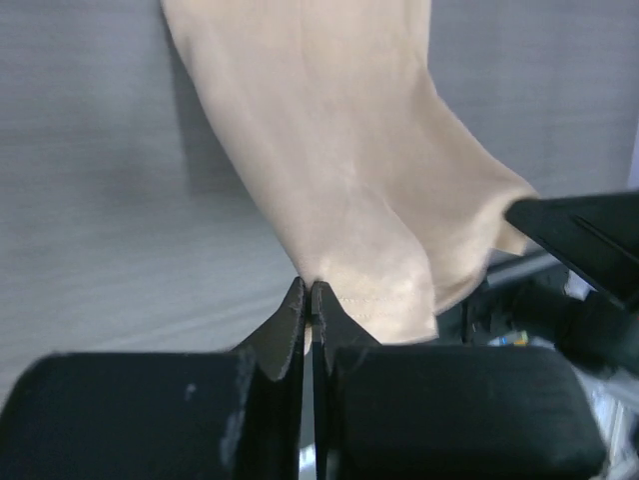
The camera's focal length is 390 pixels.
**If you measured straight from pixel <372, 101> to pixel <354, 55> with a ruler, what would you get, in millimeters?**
36

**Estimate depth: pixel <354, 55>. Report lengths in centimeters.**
29.3

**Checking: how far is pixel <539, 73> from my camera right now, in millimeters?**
405

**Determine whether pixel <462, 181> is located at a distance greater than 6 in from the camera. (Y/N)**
Y

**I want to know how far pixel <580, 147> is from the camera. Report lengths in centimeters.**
47.2

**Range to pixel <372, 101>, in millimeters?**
307

